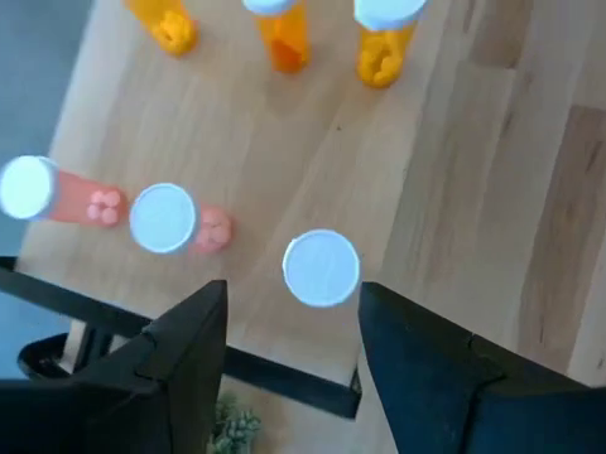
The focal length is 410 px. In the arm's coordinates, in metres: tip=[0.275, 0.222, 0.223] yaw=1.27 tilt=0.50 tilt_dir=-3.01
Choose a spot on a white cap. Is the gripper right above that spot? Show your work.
White cap: pixel (321, 260)
Going straight down, the gripper lands at: (314, 295)
Error right in the picture ≈ 0.003 m
Error up in the picture ≈ 0.011 m
Picture right, in the arm's axes = (cos(yaw), sin(yaw)) = (cos(1.27), sin(1.27)) = (0.296, 0.955)
Picture up, in the arm's axes = (-sin(yaw), cos(yaw)) = (-0.955, 0.296)
Move = error right × picture right + error up × picture up = 0.003 × (0.296, 0.955) + 0.011 × (-0.955, 0.296) = (-0.010, 0.006) m
Goal = tip + move = (0.275, 0.222) + (-0.010, 0.006) = (0.265, 0.228) m
Length of the move = √((-0.010)² + 0.006²) = 0.012 m
Lined up (within 0.02 m)? 0.012 < 0.02, so yes
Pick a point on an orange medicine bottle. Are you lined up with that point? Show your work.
Orange medicine bottle: pixel (178, 24)
Going straight down, the gripper lands at: (314, 295)
Error right in the picture ≈ -0.071 m
Error up in the picture ≈ 0.133 m
Picture right, in the arm's axes = (cos(yaw), sin(yaw)) = (cos(1.27), sin(1.27)) = (0.296, 0.955)
Picture up, in the arm's axes = (-sin(yaw), cos(yaw)) = (-0.955, 0.296)
Move = error right × picture right + error up × picture up = -0.071 × (0.296, 0.955) + 0.133 × (-0.955, 0.296) = (-0.148, -0.028) m
Goal = tip + move = (0.275, 0.222) + (-0.148, -0.028) = (0.127, 0.194) m
Length of the move = √((-0.148)² + (-0.028)²) = 0.151 m
Lined up (within 0.02 m)? 0.151 ≥ 0.02, so no
